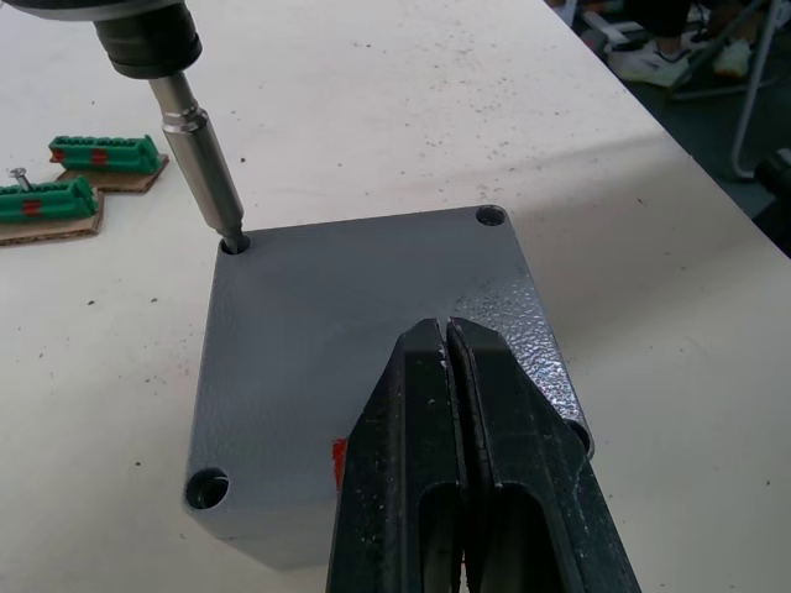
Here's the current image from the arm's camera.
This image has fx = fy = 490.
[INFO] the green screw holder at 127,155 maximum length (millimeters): 49
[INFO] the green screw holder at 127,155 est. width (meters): 0.015
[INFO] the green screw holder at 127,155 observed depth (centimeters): 22.5
